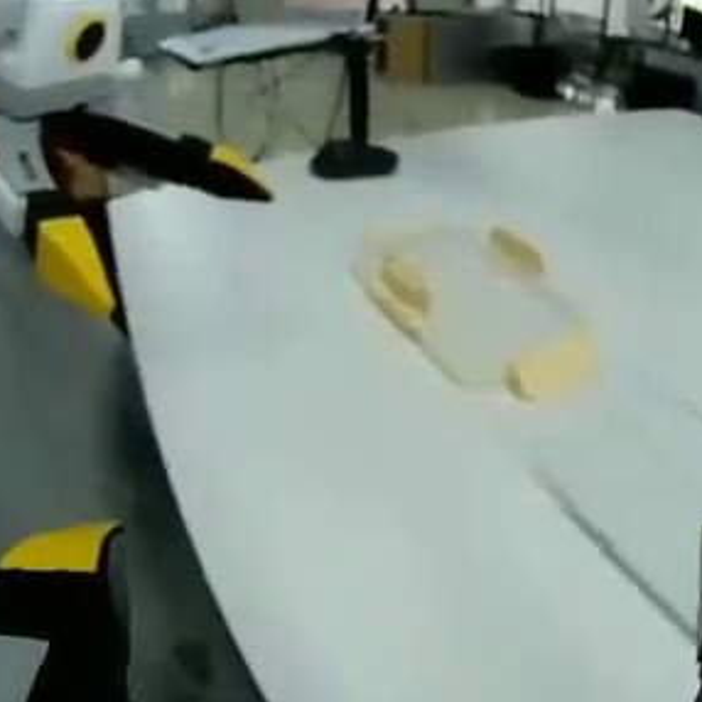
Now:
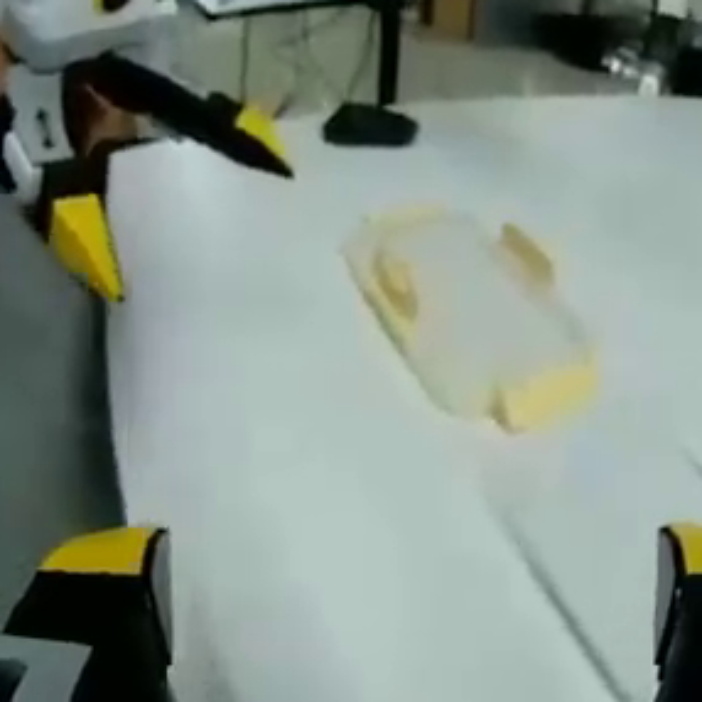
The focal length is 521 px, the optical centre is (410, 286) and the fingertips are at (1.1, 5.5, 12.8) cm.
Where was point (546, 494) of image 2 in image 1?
[565, 448]
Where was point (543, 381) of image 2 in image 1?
[549, 357]
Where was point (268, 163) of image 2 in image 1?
[247, 190]
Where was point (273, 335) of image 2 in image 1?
[294, 341]
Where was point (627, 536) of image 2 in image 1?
[648, 478]
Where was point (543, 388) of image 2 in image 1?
[550, 362]
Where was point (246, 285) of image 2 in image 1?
[260, 304]
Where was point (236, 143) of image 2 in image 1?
[214, 176]
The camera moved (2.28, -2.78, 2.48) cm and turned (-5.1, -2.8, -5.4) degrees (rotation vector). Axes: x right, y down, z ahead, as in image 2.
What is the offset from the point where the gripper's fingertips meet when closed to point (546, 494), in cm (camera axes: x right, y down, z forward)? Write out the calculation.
In image 1: (565, 448)
Lens distortion: large, but it mostly cancels out here
Corrected for the turn = (565, 448) rotated by (5.1, 2.8, 5.4) degrees = (575, 415)
Shift in y = 415 - 494 = -79 px
Pixels from centre = 415 - 286 = 129 px
Depth = (focal length * move down - pixels from centre * move ahead) / shift = (521 * (-2.78) - 129 * 2.48) / (-79) = (-1448.38 - 319.92) / (-79) = -1768.3 / (-79) = 22.4 cm
Right of the camera: about 6.3 cm
Down from the camera: about 9.7 cm
From the fingertips = (right, down, depth) - fingertips = (6.3, 9.7, 22.4) - (1.1, 5.5, 12.8) = (5.2, 4.2, 9.6) cm
If I closed now, would that point be between the fingertips? no
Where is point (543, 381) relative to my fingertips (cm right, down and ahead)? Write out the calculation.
In image 1: (549, 357)
Lens distortion: small
Corrected for the turn = (549, 357) rotated by (5.1, 2.8, 5.4) degrees = (570, 325)
Shift in y = 325 - 381 = -56 px
Pixels from centre = 325 - 286 = 39 px
Depth = (focal length * move down - pixels from centre * move ahead) / shift = (521 * (-2.78) - 39 * 2.48) / (-56) = (-1448.38 - 96.72) / (-56) = -1545.1 / (-56) = 27.6 cm
Right of the camera: about 7.3 cm
Down from the camera: about 5.2 cm
From the fingertips = (right, down, depth) - fingertips = (7.3, 5.2, 27.6) - (1.1, 5.5, 12.8) = (6.2, -0.3, 14.8) cm
If I closed now, would that point be between the fingertips? no
